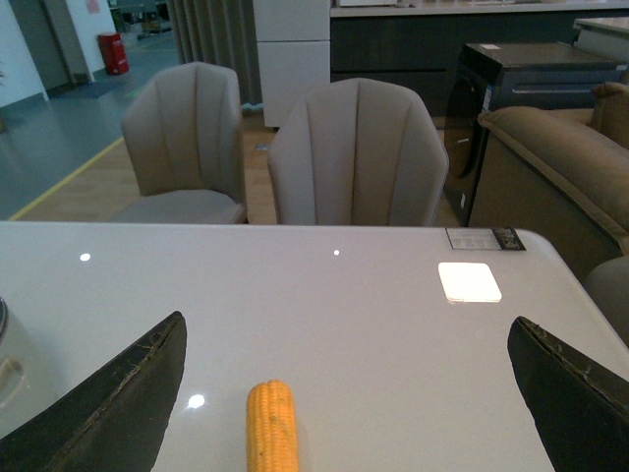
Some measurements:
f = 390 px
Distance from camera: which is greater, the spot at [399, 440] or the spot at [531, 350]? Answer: the spot at [399, 440]
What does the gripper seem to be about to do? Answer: Pick up the corn
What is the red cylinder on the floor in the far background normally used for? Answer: Putting out fires
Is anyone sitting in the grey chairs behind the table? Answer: No, the grey chairs are empty.
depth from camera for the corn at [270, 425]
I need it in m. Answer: around 0.385 m
